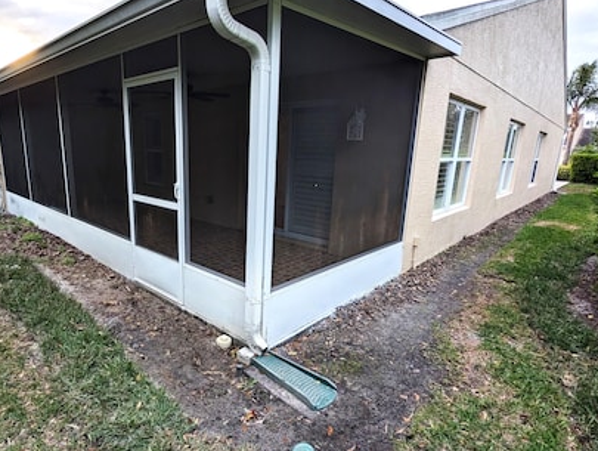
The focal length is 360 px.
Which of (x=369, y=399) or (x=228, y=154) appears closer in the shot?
(x=369, y=399)

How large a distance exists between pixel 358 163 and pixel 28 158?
5.53m

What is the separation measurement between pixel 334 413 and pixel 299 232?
3.08 metres

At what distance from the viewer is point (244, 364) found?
9.15ft

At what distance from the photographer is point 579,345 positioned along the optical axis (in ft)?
11.6

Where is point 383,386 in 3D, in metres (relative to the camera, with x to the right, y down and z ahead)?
(0.59, 1.18, 2.76)

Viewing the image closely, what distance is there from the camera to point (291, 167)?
567 cm

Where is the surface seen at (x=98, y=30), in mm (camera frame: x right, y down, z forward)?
(-1807, -1742, 3077)

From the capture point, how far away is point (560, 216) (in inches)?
396

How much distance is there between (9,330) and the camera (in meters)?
2.90

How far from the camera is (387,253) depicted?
15.1 ft

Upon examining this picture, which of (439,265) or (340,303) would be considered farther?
(439,265)

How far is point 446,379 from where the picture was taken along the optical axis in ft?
9.56

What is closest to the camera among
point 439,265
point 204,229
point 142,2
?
point 142,2

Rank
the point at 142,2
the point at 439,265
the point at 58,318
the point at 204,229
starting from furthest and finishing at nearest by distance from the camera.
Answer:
the point at 439,265
the point at 204,229
the point at 58,318
the point at 142,2

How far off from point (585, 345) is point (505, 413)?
1473mm

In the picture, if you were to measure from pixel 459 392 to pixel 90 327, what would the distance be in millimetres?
3043

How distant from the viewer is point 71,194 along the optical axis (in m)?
4.85

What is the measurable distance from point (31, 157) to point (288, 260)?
5.04 metres

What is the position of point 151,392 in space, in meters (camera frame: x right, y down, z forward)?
(-1.02, 1.14, 2.36)

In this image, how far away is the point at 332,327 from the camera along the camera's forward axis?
353 cm

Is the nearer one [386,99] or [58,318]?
[58,318]

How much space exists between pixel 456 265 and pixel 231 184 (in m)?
3.64
